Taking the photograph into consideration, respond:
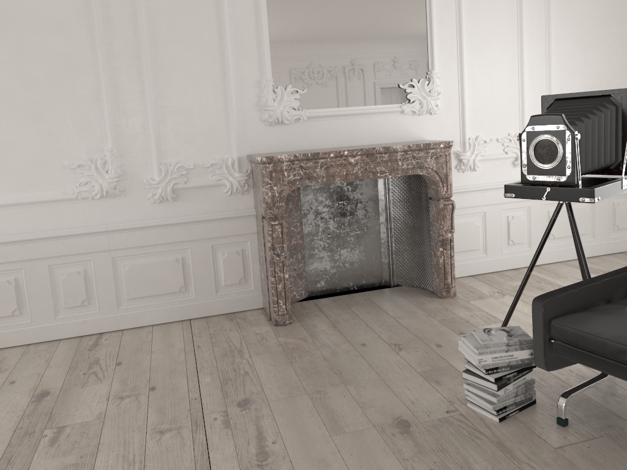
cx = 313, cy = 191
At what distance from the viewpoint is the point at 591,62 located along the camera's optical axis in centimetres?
495

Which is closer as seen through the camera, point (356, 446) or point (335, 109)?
point (356, 446)

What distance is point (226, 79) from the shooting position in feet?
13.4

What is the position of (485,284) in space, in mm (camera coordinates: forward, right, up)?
(4577, 1458, -783)

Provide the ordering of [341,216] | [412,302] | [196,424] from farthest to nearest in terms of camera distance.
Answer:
[341,216] > [412,302] > [196,424]

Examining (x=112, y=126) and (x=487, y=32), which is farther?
(x=487, y=32)

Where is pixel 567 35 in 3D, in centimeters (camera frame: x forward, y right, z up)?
(485, 228, 140)

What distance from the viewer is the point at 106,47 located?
386 cm

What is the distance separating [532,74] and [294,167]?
8.03 ft

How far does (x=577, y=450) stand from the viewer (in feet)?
7.50

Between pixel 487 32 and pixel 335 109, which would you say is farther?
pixel 487 32

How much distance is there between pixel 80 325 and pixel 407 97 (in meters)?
3.10

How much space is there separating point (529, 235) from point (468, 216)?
66cm

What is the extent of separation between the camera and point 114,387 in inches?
125

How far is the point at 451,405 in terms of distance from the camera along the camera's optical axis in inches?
107

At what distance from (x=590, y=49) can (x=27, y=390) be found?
17.0 ft

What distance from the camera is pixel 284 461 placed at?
2.35m

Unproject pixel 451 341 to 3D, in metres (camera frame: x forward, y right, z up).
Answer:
(3.48, 0.89, -0.96)

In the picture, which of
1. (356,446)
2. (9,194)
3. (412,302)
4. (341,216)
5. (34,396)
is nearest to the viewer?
(356,446)

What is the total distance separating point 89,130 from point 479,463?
127 inches

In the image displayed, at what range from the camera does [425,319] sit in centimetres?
387

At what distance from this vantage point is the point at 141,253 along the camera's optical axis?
4068 mm

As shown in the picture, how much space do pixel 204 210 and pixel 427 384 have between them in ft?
6.93
